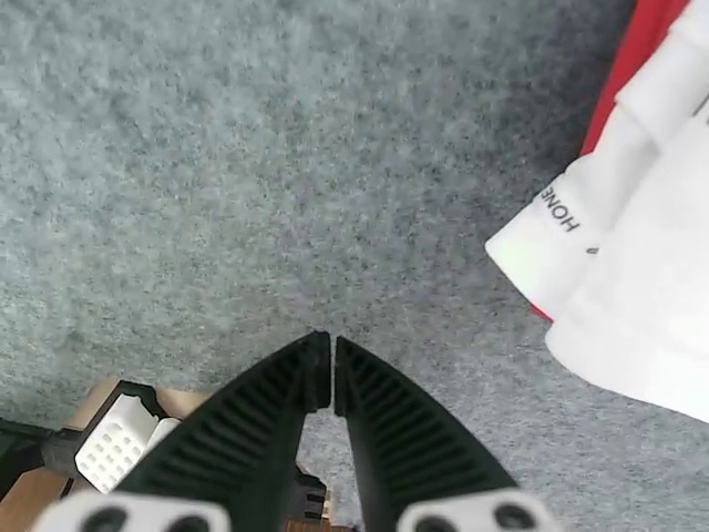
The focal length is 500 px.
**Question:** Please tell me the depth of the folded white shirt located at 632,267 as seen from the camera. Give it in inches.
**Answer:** around 4.8 in

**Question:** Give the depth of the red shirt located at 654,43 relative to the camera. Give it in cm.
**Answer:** around 12.3 cm

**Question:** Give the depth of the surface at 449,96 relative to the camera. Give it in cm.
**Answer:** around 16.3 cm

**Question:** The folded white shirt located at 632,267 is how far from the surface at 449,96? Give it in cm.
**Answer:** around 7.9 cm

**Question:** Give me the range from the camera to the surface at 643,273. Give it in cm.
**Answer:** around 12.1 cm

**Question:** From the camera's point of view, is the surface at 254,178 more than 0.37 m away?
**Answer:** no

